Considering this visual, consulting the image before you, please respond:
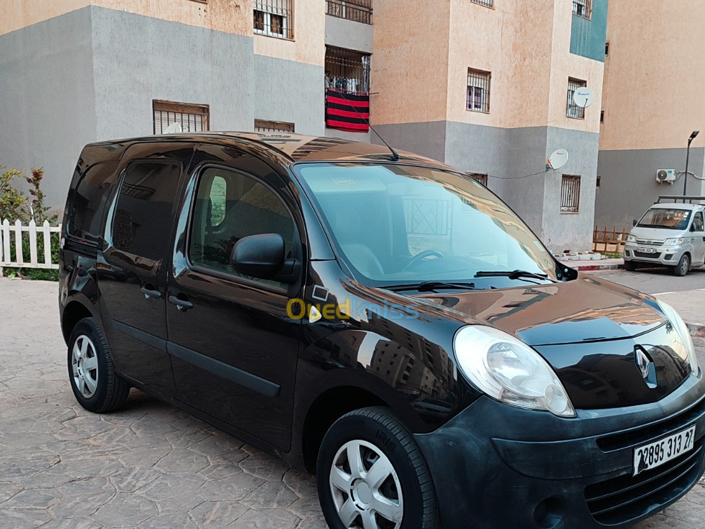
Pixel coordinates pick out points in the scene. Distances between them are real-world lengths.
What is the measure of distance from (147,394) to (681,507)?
360 centimetres

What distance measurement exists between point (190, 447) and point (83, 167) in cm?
237

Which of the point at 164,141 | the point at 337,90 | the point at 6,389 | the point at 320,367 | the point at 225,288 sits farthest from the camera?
the point at 337,90

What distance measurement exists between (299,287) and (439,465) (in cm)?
111

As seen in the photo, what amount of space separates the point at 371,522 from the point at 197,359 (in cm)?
147

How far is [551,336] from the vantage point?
286 centimetres

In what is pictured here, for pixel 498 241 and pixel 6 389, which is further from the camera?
pixel 6 389

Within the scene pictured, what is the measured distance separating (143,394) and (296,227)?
285 centimetres

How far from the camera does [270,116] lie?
1645cm

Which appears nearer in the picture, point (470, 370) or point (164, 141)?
point (470, 370)

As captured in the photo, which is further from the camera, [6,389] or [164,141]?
[6,389]

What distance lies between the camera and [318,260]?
330 cm

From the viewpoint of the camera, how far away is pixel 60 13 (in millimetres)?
13712

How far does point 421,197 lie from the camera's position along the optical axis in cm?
383

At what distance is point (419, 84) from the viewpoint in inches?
798

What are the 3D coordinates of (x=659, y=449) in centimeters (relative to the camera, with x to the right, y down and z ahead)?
(134, 80, 288)

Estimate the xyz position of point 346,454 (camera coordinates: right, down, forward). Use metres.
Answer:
(-0.03, 0.87, 3.08)

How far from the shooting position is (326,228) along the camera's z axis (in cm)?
338

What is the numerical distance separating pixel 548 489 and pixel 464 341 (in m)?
0.66

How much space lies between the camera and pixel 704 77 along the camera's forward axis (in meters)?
26.4

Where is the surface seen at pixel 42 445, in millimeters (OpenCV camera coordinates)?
(-2019, 1180, 4479)

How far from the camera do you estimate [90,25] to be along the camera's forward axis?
13.0 meters

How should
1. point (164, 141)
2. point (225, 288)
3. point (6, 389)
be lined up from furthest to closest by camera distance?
1. point (6, 389)
2. point (164, 141)
3. point (225, 288)
